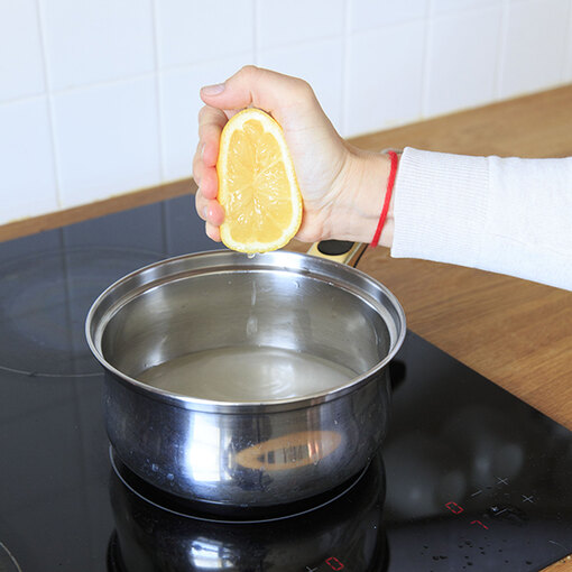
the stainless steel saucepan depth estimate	84.6 cm
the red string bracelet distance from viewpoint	81.9 cm
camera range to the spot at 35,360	88.1 cm
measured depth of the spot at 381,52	120.2 cm
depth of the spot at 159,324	84.1 cm
